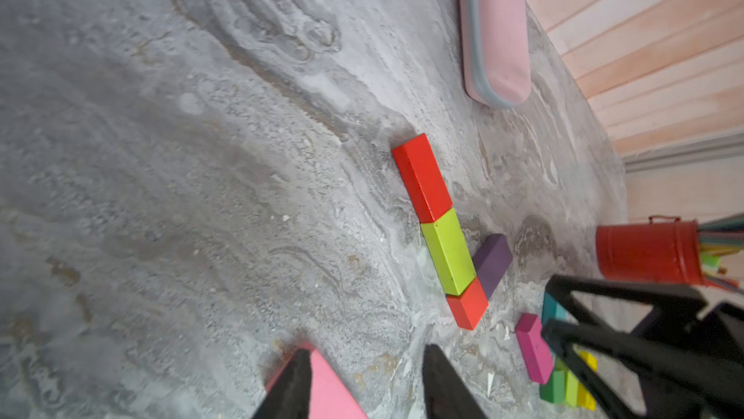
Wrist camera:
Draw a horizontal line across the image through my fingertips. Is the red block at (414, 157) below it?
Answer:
no
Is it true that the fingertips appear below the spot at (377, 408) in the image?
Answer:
no
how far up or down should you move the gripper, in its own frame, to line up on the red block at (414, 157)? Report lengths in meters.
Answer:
up: 0.022 m
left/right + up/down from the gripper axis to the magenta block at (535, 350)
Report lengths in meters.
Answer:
right: 0.171 m / down: 0.166 m
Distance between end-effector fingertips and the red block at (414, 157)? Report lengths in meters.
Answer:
0.140 m
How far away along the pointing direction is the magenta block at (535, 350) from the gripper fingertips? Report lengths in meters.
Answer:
0.124 m
